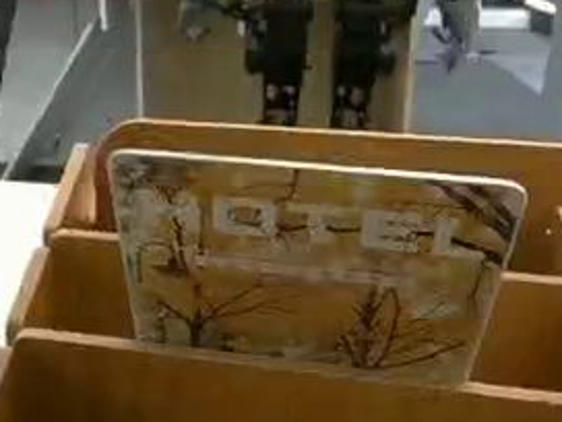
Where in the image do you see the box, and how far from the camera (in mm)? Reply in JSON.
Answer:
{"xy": [352, 420], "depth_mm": 143}

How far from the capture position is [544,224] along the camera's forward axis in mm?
180

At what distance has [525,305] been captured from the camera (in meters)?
0.16

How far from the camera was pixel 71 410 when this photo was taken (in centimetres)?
14.6

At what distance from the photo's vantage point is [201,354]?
0.470 ft

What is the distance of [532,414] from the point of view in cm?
14.2

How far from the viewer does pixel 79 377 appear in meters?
0.14

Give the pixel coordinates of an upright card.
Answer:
(310, 267)
